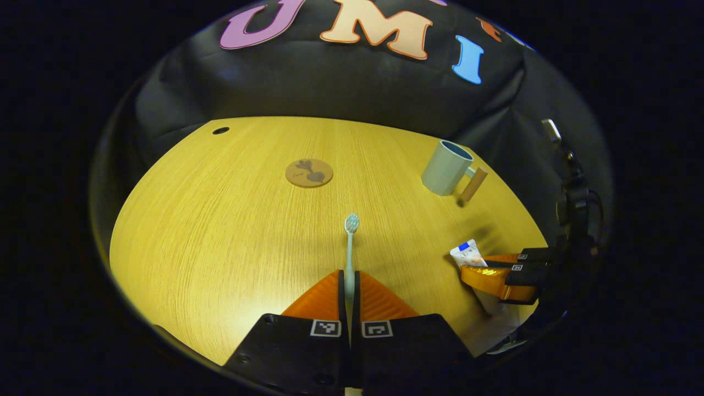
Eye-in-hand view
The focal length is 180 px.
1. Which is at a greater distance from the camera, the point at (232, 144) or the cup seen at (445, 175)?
the point at (232, 144)
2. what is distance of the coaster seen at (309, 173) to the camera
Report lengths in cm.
27.4 cm
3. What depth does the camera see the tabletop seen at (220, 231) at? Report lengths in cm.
16.7 cm
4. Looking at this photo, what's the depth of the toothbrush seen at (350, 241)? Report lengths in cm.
17.0 cm
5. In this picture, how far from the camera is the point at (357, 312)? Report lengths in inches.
3.3 in
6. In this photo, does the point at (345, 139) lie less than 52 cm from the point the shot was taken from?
yes
